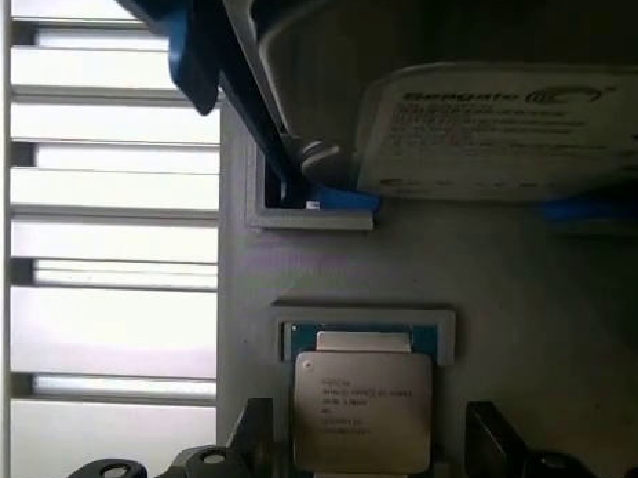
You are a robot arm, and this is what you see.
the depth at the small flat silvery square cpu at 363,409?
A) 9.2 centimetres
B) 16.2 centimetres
B
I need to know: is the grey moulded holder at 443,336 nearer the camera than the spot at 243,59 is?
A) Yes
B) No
B
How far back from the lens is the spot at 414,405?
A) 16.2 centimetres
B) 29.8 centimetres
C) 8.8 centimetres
A
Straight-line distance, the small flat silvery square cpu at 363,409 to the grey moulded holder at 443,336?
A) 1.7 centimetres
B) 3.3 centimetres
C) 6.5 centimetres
B
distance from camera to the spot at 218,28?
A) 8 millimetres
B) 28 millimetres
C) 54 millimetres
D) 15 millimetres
C
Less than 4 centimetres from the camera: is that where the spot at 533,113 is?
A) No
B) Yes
A
